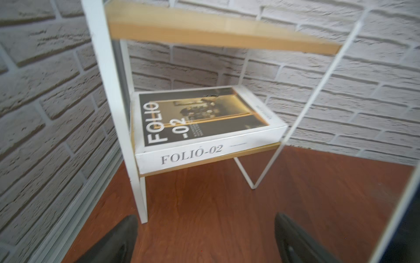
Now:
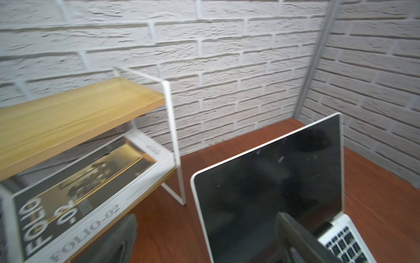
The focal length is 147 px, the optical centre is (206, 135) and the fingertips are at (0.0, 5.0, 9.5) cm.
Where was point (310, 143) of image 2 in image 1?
out of view
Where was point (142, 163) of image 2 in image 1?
[251, 120]
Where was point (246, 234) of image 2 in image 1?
out of view
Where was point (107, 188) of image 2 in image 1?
[216, 124]
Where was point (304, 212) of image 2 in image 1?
out of view
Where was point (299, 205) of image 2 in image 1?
out of view
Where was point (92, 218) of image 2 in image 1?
[201, 144]
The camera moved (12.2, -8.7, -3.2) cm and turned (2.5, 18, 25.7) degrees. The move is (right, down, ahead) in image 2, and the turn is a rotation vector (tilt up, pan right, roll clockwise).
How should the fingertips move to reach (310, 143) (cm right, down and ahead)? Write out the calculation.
Match in image 1: out of view, so can't triangulate
Depth by eye ≈ 24.5 cm
Right of the camera = (x − centre x) × depth ÷ focal length = (310 − 206) × 24.5 ÷ 147 = 17.3 cm
Down from the camera = (y − centre y) × depth ÷ focal length = (143 − 135) × 24.5 ÷ 147 = 1.3 cm
Offset = (right, down, depth) − fingertips = (17.3, 1.3, 24.5) − (0.0, 5.0, 9.5) = (17.3, -3.7, 15.0) cm
Between the fingers? no
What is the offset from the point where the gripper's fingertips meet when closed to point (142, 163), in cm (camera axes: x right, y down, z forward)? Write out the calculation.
Match in image 1: (251, 120)
Lens distortion: small
With the camera's turn undone = (251, 120) rotated by (-2.5, -18, -25.7) degrees = (196, 119)
Disparity in x = 196 − 142 = 54 px
Pixels from centre = 196 − 206 = -10 px
Depth = (focal length × move right − pixels from centre × move ahead) ÷ disparity = (147 × 12.2 − (-10) × (-3.2)) ÷ 54 = (1793.4 − 32) ÷ 54 = 1761.4 ÷ 54 = 32.6 cm
Right of the camera ≈ -14.2 cm
Down from the camera ≈ 5.8 cm
Offset = (right, down, depth) − fingertips = (-14.2, 5.8, 32.6) − (0.0, 5.0, 9.5) = (-14.2, 0.8, 23.1) cm
Between the fingers? no
